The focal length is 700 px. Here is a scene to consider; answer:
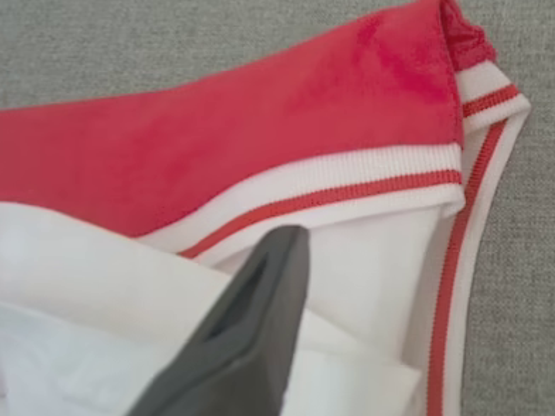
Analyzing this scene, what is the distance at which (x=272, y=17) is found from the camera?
22.4 cm

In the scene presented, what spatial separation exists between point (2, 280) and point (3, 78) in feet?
0.401

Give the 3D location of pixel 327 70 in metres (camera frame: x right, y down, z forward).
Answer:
(0.012, -0.033, 0.169)

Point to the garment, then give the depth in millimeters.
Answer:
[129,160], 215 millimeters

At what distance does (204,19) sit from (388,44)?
93mm

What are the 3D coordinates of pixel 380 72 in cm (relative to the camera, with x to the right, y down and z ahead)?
(2.3, -3.1, 16.1)

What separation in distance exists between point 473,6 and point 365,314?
10.2 centimetres

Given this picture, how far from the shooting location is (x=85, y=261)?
0.514 feet

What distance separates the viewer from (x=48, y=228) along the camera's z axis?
0.524ft

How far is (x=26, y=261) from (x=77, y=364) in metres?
0.029

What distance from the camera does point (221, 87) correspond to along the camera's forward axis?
0.684ft

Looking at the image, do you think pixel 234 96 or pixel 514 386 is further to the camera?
pixel 234 96

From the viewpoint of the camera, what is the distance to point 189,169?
0.200 metres

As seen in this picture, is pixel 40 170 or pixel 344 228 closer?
pixel 344 228

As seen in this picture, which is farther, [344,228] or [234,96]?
[234,96]

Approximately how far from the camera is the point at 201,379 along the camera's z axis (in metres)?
0.082

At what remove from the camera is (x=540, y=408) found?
14.4 centimetres

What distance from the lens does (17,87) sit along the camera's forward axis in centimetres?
25.6
